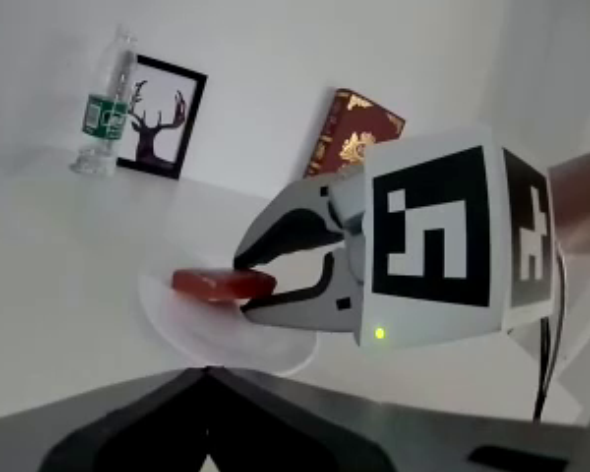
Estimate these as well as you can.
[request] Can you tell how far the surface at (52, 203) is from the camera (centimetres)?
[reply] 25.9
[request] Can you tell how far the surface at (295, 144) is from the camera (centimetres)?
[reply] 62.0
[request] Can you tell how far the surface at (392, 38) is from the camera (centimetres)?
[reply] 61.6
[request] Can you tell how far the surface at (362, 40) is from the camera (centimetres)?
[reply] 58.7
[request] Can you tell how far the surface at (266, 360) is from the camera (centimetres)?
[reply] 21.4
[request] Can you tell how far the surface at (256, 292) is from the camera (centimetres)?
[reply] 22.6
